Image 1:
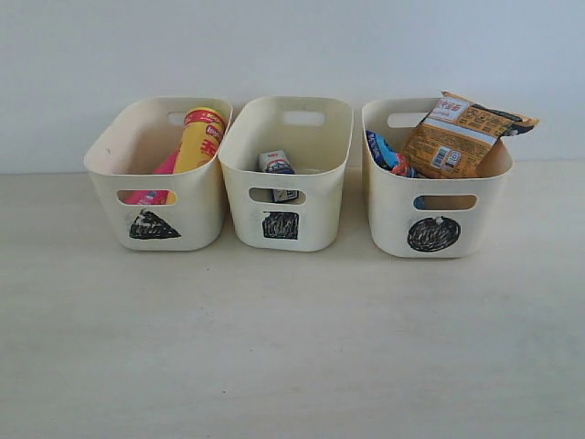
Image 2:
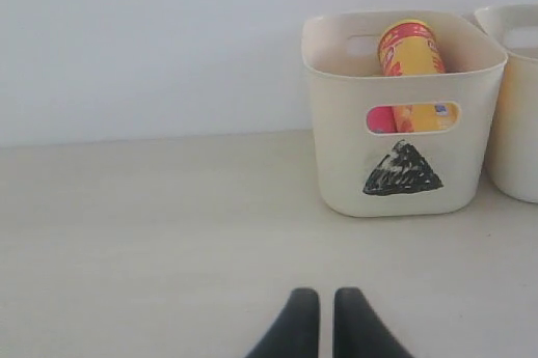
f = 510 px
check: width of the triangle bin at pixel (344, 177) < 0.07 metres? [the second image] No.
